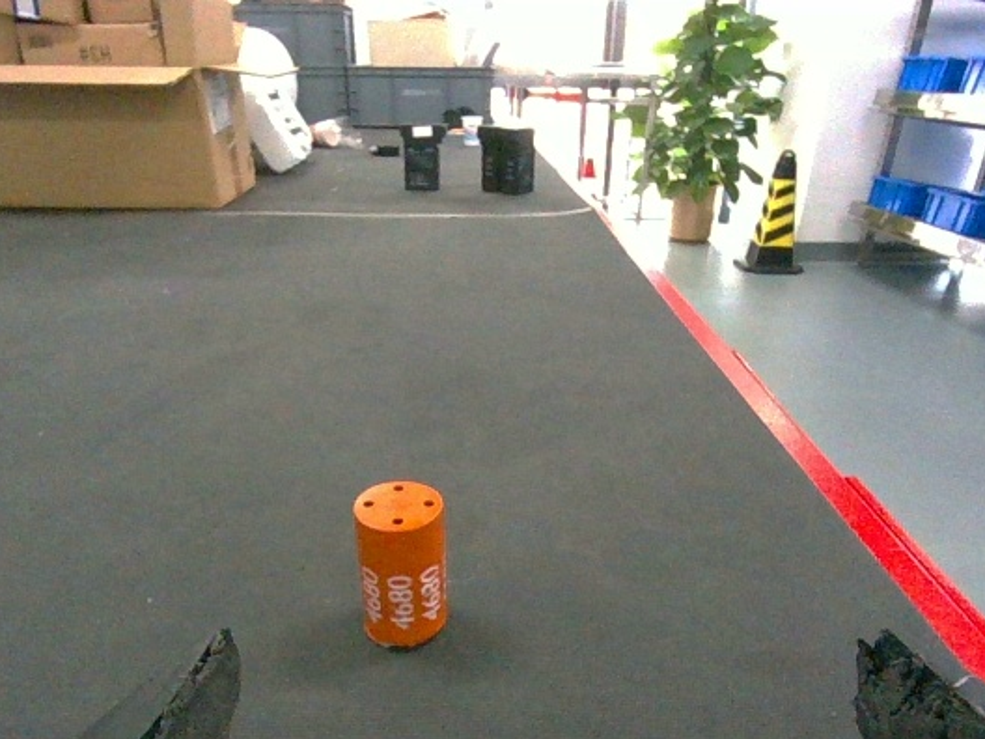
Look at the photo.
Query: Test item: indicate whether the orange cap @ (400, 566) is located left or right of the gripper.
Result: left
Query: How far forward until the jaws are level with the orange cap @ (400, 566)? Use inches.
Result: roughly 8.5 in
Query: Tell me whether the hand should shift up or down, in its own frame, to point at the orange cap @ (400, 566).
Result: down
